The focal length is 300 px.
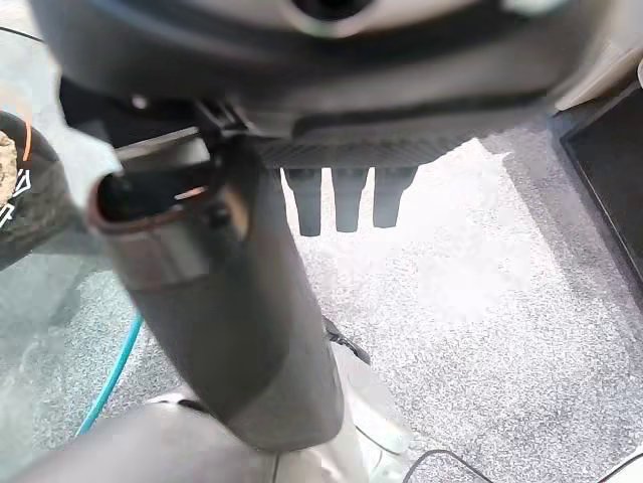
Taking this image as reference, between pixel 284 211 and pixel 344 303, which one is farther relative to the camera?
pixel 344 303

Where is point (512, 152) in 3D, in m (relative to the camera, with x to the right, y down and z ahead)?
(0.468, -0.237, 0.728)

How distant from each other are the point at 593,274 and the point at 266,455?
773mm

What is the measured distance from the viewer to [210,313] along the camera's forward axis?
6.0cm

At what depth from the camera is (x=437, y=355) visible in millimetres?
550

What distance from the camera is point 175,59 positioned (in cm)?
4.4

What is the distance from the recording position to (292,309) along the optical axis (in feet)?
0.235

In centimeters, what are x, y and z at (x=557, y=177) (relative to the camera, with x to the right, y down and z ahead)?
(55.9, -17.1, 70.6)

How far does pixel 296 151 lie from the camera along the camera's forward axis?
0.067 m

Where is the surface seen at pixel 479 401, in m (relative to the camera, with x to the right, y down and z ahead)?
(0.281, 0.265, 0.527)

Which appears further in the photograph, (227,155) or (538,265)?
(538,265)

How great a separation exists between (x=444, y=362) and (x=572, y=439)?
0.244 m

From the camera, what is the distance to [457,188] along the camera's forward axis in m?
0.683

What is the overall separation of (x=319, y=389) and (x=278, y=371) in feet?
0.062

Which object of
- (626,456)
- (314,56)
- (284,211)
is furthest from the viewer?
(626,456)

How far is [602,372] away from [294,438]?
72.1 cm

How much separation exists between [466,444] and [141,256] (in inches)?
24.44

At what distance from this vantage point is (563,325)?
0.574 metres

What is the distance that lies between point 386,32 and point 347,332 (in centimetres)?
55.0

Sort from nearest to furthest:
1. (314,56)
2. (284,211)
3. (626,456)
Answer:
(314,56) → (284,211) → (626,456)

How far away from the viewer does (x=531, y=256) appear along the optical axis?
62.4cm

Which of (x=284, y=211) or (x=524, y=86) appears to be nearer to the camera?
(x=524, y=86)

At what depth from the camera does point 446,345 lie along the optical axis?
55.7cm
